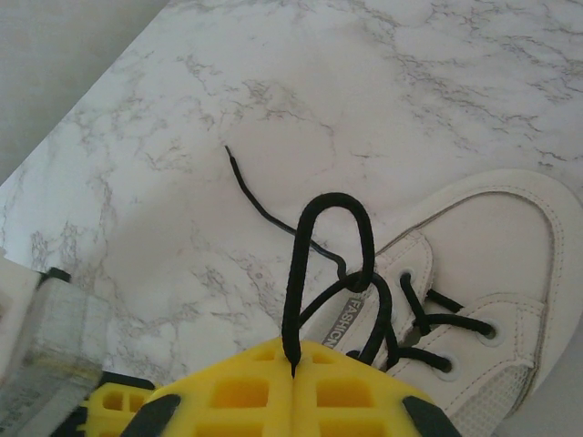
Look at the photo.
Find the distance between the spot at pixel [142, 277] and the camera. Answer in centimetres.
28.6
Range to the spot at pixel [39, 211] (centimetres)?
40.7
Which object lies further away from the lens, the spot at pixel [101, 342] or the spot at pixel [196, 106]?
spot at pixel [196, 106]
What's the distance from my viewpoint to the spot at pixel [100, 226] (centimetres)?
34.2
